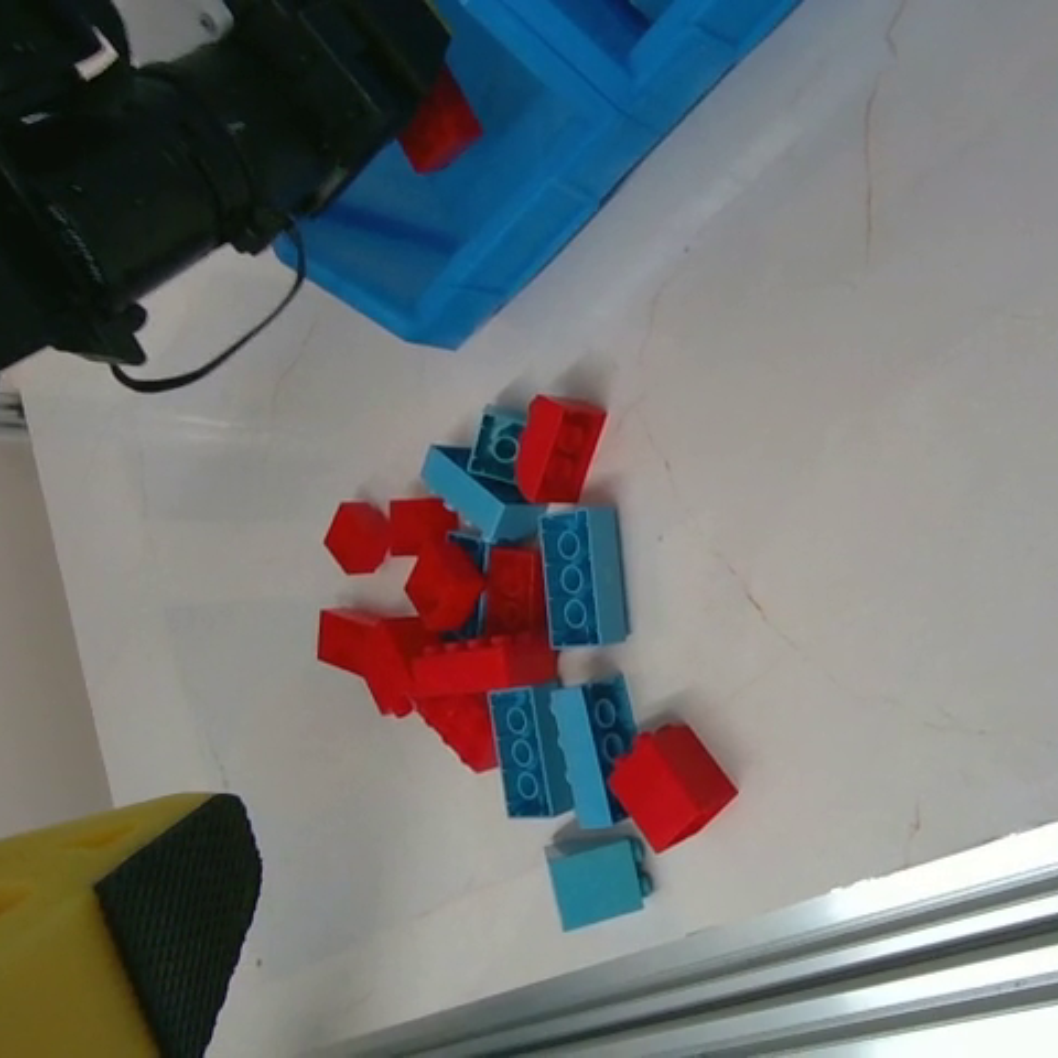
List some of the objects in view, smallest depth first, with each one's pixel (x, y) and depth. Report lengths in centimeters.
1. blue plastic bin: [567, 98]; 33.7 cm
2. red toy brick: [668, 783]; 36.1 cm
3. blue toy brick: [591, 882]; 39.1 cm
4. red toy brick: [481, 666]; 39.2 cm
5. blue toy brick: [596, 721]; 39.2 cm
6. red toy brick: [558, 441]; 39.9 cm
7. blue toy brick: [583, 567]; 40.2 cm
8. blue toy brick: [497, 510]; 41.8 cm
9. red toy brick: [444, 585]; 41.8 cm
10. blue toy brick: [532, 763]; 42.2 cm
11. red toy brick: [514, 602]; 42.5 cm
12. blue toy brick: [497, 448]; 43.0 cm
13. blue toy brick: [477, 549]; 44.1 cm
14. red toy brick: [463, 721]; 45.3 cm
15. red toy brick: [417, 525]; 46.8 cm
16. red toy brick: [358, 536]; 49.8 cm
17. red toy brick: [342, 640]; 50.6 cm

